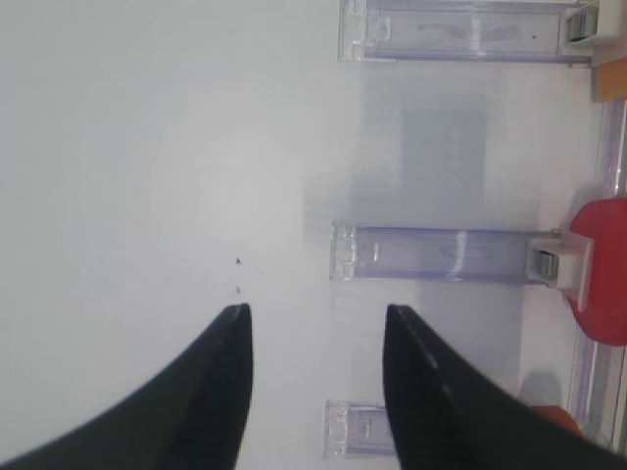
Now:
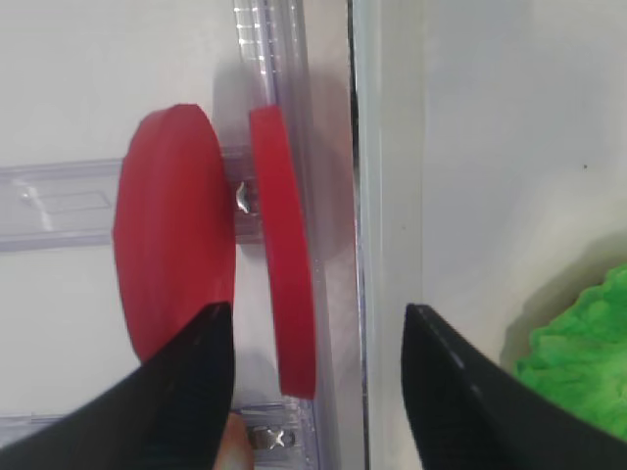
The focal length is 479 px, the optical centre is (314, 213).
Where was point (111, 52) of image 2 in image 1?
[525, 171]
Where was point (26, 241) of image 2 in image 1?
[433, 274]
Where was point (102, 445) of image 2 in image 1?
on the gripper
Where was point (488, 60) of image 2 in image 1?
out of view
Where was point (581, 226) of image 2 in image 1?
out of view
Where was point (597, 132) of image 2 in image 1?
out of view
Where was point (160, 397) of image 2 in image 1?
on the gripper
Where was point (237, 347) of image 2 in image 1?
[543, 367]
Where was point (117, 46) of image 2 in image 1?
[529, 169]
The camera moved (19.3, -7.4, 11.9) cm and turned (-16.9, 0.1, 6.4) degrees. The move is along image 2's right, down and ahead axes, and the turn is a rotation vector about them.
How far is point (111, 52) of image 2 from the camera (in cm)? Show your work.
Same point in image 1: (525, 171)
Lens distortion: small
With the camera's turn undone = (525, 171) rotated by (16.9, -0.1, -6.4) degrees = (526, -5)
Parallax in x = 526 − 111 = 415 px
Pixels from centre = 526 − 314 = 212 px
Depth = (focal length × move right − pixels from centre × move ahead) / parallax = (479 × 19.3 − 212 × 11.9) / 415 = (9244.7 − 2522.8) / 415 = 6721.9 / 415 = 16.2 cm
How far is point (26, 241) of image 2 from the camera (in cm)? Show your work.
Same point in image 1: (433, 274)
Lens distortion: small
With the camera's turn undone = (433, 274) rotated by (16.9, -0.1, -6.4) degrees = (431, 118)
Parallax in x = 431 − 26 = 405 px
Pixels from centre = 431 − 314 = 117 px
Depth = (focal length × move right − pixels from centre × move ahead) / parallax = (479 × 19.3 − 117 × 11.9) / 405 = (9244.7 − 1392.3) / 405 = 7852.4 / 405 = 19.4 cm
